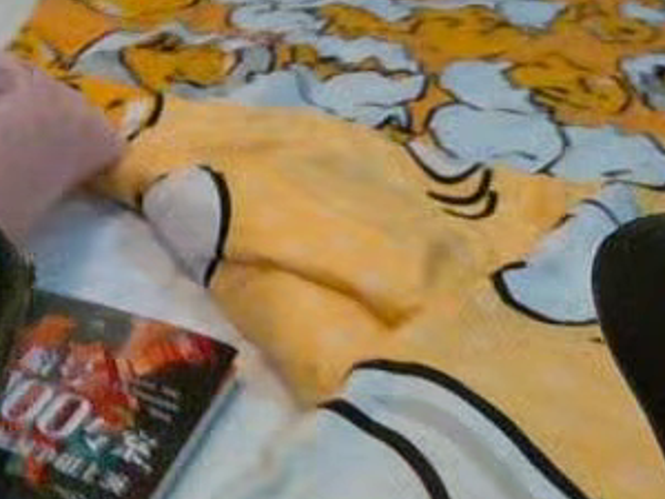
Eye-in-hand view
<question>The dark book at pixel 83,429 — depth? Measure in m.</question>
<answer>0.384m</answer>
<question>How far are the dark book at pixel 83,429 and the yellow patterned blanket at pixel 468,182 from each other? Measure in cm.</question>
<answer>31.1cm</answer>
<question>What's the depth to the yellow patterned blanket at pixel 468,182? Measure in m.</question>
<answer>0.594m</answer>
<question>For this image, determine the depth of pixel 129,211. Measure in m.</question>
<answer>0.566m</answer>
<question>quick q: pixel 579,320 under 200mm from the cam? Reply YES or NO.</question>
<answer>NO</answer>
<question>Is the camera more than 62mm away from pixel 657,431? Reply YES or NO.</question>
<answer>YES</answer>
